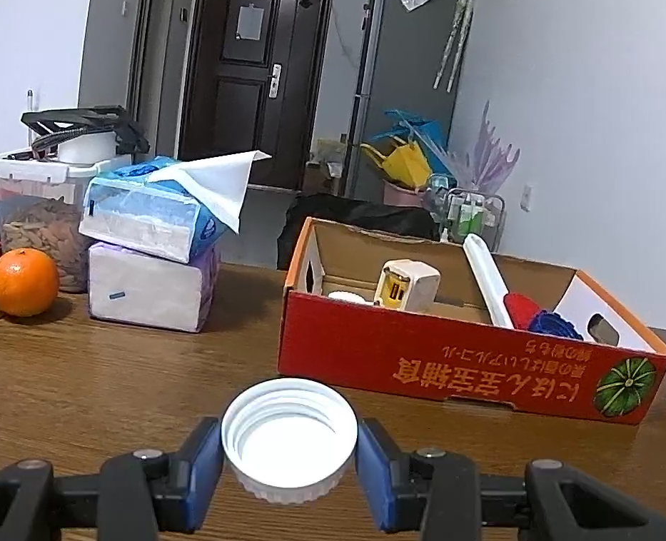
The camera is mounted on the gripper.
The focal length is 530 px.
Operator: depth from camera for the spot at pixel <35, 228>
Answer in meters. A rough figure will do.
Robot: 0.44 m.
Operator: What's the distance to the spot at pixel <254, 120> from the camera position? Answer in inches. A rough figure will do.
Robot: 180 in or so.
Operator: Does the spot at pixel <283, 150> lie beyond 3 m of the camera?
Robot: yes
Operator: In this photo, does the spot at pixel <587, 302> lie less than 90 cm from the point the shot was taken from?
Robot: yes
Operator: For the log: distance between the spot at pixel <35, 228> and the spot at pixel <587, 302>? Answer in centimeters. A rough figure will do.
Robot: 57 cm
